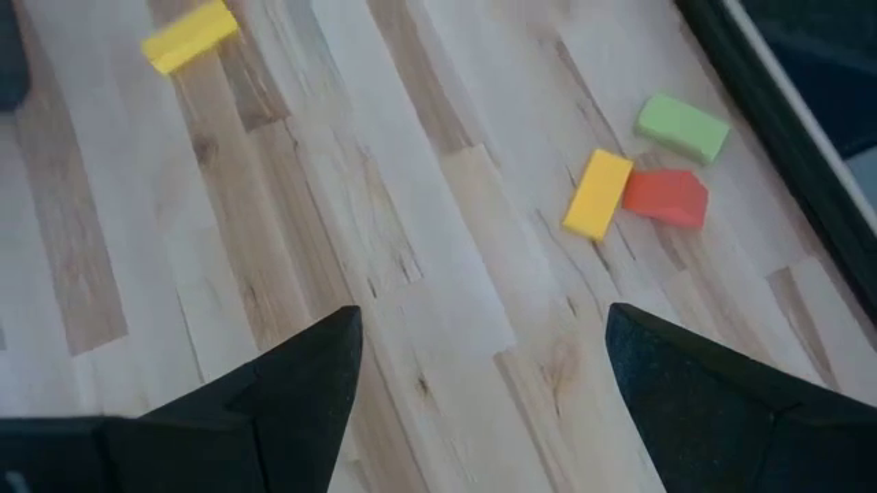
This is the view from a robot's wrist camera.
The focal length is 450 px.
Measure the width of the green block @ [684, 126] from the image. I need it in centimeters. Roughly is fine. 3 cm
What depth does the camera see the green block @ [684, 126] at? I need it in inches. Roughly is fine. 13 in
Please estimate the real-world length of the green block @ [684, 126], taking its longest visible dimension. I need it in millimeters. 62 mm
